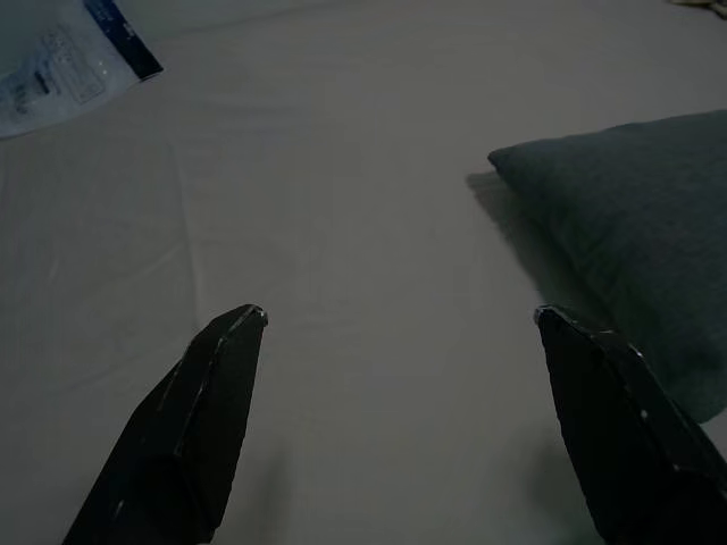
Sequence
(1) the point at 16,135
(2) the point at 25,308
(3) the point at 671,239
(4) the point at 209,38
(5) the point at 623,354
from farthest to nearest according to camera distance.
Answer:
(4) the point at 209,38 > (1) the point at 16,135 > (2) the point at 25,308 > (3) the point at 671,239 > (5) the point at 623,354

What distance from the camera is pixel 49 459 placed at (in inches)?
14.75

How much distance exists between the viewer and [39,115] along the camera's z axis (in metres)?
0.676

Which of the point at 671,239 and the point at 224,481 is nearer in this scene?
the point at 224,481

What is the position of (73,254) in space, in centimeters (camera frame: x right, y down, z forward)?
(-32.0, -2.1, 50.6)

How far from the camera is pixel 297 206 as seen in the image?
0.505 m

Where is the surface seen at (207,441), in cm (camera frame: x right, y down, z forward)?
(-2.6, 2.7, 7.5)

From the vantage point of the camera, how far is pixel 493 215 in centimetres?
47.2

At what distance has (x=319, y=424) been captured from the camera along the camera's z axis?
0.361m

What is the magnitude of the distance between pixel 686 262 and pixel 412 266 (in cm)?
21.7

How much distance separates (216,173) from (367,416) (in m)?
0.355

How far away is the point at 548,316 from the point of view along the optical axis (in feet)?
0.347

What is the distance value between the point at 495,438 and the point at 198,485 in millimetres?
307

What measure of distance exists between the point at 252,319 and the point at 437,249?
360 millimetres

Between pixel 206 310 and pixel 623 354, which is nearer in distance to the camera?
pixel 623 354

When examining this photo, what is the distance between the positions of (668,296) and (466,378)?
0.500 feet

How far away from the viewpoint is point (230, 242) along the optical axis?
0.486 metres

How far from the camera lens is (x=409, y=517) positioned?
1.039 ft

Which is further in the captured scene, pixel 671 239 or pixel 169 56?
pixel 169 56

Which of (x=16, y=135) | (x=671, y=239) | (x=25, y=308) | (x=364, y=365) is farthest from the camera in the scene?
(x=16, y=135)

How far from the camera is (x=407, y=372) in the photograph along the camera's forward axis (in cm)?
37.6

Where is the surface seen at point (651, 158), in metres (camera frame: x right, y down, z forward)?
(0.218, -0.088, 0.352)

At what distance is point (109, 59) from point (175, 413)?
80.9cm
